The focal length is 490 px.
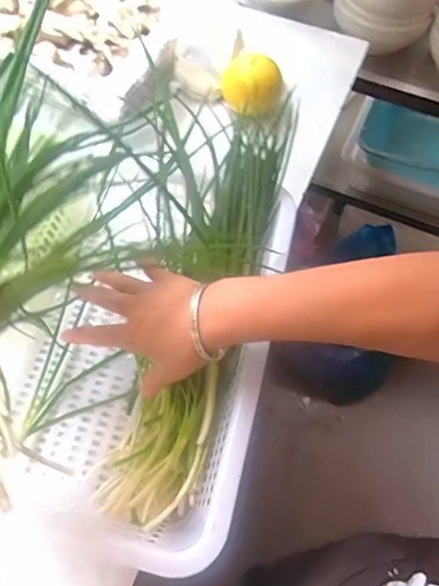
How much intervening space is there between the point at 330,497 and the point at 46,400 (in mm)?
912

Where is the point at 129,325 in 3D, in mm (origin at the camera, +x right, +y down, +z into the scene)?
(-78, 28, 430)

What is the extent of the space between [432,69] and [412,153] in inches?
10.54

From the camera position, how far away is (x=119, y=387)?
20.47 inches

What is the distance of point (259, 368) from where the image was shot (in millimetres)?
426

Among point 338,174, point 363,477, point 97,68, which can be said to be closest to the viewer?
point 97,68

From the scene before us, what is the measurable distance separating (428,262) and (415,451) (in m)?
1.087

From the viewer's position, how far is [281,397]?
4.428ft

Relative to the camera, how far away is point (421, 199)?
1.047m

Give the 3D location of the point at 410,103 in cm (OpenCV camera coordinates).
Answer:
(34.3, -33.9, 88.1)

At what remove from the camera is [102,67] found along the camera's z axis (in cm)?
68.5

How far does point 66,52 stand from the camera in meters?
0.683

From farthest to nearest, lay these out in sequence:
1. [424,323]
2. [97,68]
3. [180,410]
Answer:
[97,68], [180,410], [424,323]

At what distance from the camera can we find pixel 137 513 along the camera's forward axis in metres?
0.434

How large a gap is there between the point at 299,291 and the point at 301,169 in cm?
36.1

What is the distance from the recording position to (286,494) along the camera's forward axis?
118.1cm

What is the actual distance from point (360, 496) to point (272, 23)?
105.4cm

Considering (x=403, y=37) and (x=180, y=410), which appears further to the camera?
(x=403, y=37)

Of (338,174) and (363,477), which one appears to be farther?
(363,477)

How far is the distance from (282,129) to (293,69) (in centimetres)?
33.4

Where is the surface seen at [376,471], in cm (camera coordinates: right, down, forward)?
(40.3, 45.7, 124.9)

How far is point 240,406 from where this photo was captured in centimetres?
41.7
